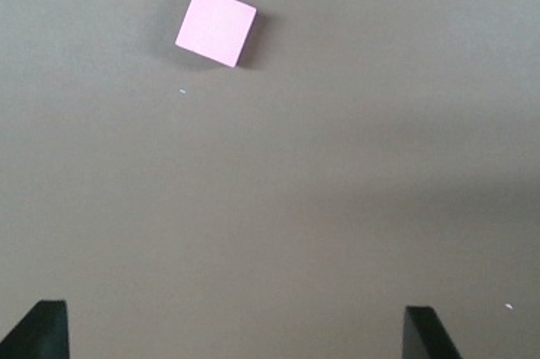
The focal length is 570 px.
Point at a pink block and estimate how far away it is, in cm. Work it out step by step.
Location: (217, 24)
Endpoints: (185, 14), (244, 37)
Apparent size = sqrt((244 - 185)^2 + (37 - 14)^2) = 63 px
Actual size ≈ 5.9 cm
Distance = focal length * actual size / apparent size = 570 * 5.9 / 63 = 53.4 cm
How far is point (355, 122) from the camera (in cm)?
61.6
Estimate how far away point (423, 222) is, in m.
0.63
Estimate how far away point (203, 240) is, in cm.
62.4
